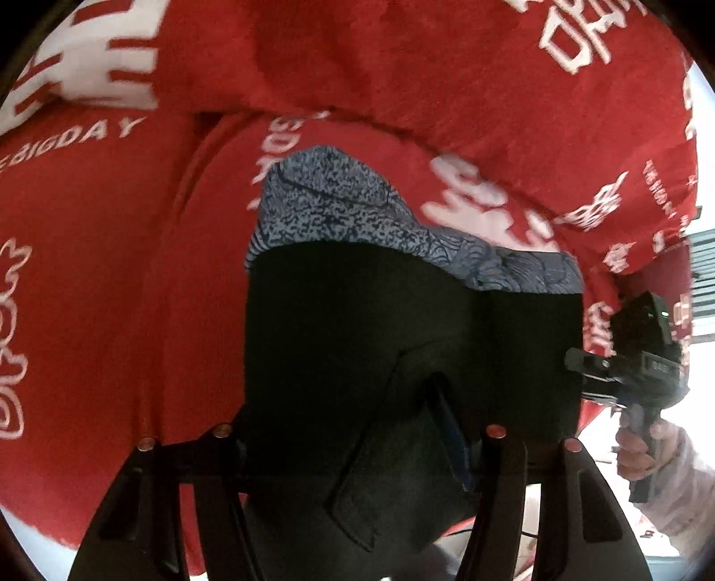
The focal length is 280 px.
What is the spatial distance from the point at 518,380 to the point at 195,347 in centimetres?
21.1

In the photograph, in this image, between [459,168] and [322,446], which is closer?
[322,446]

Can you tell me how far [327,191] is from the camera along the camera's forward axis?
0.112 m

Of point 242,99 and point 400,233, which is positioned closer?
point 400,233

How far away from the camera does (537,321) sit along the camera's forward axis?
0.503ft

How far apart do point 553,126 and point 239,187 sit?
1.202 ft

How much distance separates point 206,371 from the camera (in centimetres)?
16.3

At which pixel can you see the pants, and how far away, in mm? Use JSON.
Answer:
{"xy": [402, 340], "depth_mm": 110}

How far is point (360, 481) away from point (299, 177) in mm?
128

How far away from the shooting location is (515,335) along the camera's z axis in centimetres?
14.7

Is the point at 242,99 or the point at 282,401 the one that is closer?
the point at 282,401

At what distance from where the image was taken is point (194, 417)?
150 millimetres

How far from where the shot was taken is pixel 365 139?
0.898 feet

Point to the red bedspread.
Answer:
(112, 268)

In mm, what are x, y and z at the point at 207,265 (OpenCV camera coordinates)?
(-117, -29, 186)

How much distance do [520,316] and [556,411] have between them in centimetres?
7.3

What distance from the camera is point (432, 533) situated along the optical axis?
0.328 feet

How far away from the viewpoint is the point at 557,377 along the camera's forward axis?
0.146m

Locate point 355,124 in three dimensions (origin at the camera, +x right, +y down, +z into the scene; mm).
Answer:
(-5, -210, 274)
